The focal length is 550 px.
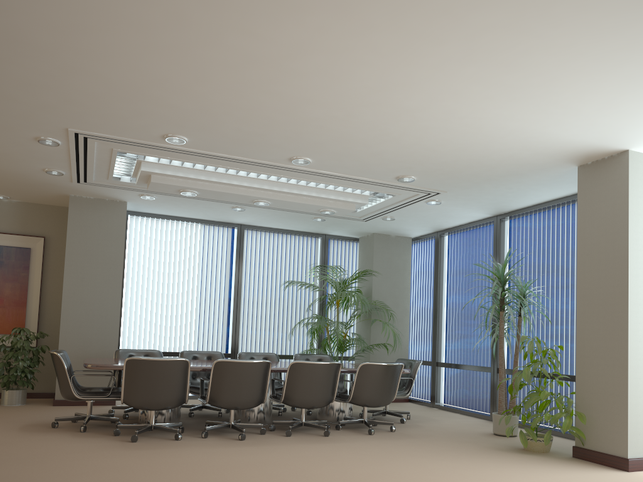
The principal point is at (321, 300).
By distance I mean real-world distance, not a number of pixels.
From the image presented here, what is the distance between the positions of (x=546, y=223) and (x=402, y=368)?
113 inches

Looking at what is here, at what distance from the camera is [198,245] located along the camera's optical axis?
9.54 meters

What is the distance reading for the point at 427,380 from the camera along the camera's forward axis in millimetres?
9896

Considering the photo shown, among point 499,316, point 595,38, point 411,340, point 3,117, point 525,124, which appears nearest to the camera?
point 595,38

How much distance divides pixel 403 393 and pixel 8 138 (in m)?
5.59

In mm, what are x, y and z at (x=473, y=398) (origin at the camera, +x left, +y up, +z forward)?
(-2397, -1549, 8717)

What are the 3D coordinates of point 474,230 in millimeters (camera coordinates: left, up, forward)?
(-2475, 1131, 8963)

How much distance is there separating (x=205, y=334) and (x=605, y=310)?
627 centimetres

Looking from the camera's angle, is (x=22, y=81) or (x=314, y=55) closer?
(x=314, y=55)

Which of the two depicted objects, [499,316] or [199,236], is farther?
[199,236]

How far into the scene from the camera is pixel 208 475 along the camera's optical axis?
4.37m

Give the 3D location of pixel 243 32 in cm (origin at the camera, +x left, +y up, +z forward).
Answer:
(49, 170, 353)

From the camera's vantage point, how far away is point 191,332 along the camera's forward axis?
370 inches

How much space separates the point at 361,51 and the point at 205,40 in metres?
1.03

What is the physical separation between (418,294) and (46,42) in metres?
7.74

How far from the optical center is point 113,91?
4.48 metres

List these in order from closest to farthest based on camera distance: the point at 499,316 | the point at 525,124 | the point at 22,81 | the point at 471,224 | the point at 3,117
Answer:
the point at 22,81 < the point at 525,124 < the point at 3,117 < the point at 499,316 < the point at 471,224

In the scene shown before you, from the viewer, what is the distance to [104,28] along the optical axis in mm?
3547

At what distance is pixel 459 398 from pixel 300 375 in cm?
388

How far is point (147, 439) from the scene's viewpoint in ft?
18.8

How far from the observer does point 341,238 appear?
34.3 feet

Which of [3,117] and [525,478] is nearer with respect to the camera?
[525,478]

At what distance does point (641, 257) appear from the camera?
209 inches
